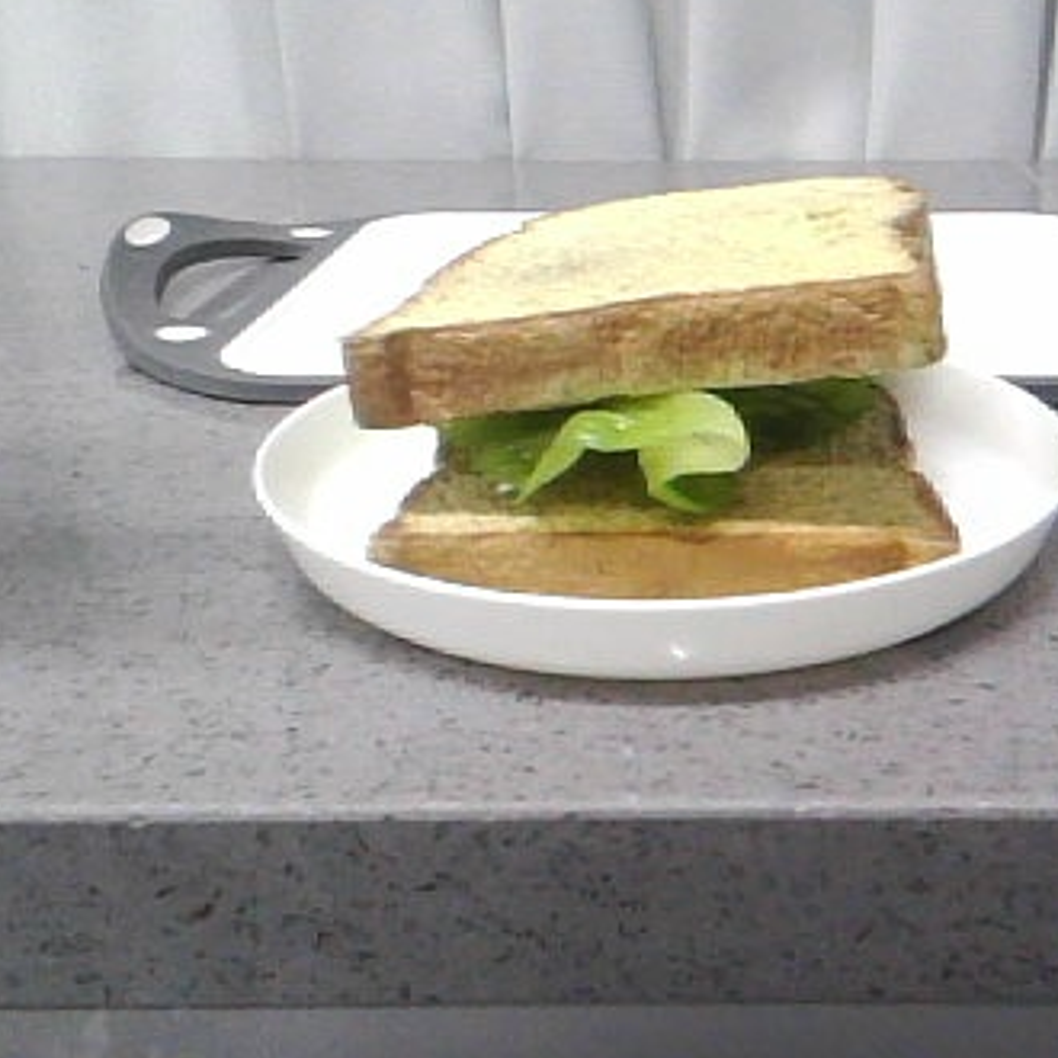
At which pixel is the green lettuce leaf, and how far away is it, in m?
(527, 450), 0.316 m
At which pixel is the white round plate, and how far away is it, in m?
(325, 482), 0.371 m
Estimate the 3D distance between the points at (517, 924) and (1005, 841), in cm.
8.3
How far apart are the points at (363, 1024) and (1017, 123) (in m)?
0.668
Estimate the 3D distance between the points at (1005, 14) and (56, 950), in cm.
69.8
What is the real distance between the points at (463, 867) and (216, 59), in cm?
70.1
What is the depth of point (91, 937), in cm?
26.7
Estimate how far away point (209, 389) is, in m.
0.456
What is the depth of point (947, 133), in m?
0.836
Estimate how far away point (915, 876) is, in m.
0.263
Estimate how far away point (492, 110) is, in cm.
83.6
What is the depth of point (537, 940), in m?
0.267
